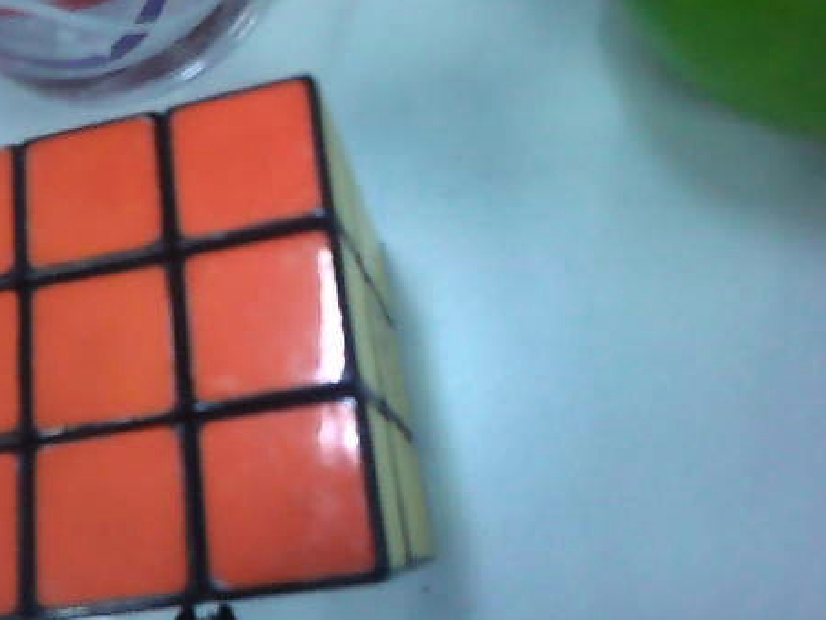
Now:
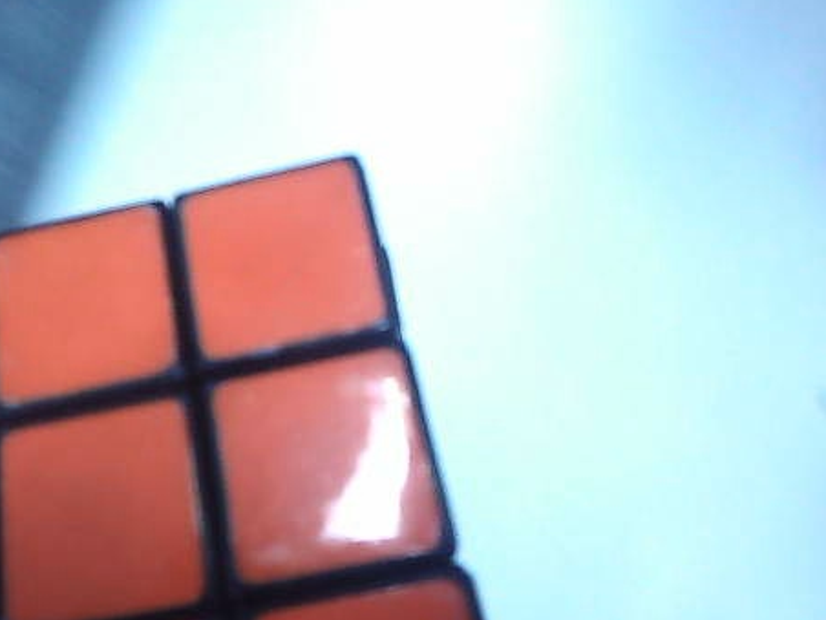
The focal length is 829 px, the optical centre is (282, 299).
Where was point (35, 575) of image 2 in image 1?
moved
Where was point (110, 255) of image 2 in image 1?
moved
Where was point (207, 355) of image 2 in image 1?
moved
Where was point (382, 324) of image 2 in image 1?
moved
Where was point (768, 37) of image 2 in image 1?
out of view
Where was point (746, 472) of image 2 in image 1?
out of view
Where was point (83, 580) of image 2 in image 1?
moved
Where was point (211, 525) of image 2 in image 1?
moved
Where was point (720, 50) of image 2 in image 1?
out of view
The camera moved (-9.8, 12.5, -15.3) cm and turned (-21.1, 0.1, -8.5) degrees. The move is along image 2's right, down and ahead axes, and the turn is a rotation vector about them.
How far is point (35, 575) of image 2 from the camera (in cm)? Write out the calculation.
Same point in image 1: it moved, so can't triangulate
Depth ≈ 7.4 cm
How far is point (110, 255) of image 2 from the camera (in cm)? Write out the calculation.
Same point in image 1: it moved, so can't triangulate
Depth ≈ 8.4 cm
